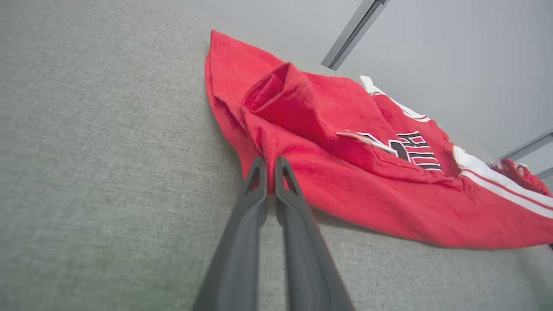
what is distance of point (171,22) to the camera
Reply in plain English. I'd estimate 23.8cm.
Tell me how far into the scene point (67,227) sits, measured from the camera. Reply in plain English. I'd say 9.2cm.
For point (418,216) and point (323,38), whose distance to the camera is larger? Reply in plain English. Point (323,38) lies farther out.
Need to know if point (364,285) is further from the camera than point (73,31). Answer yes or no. No
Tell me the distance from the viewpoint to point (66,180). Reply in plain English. About 10.2cm from the camera.
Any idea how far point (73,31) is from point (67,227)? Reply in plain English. I get 16.7cm.
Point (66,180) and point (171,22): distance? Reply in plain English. Roughly 21.0cm in a straight line.
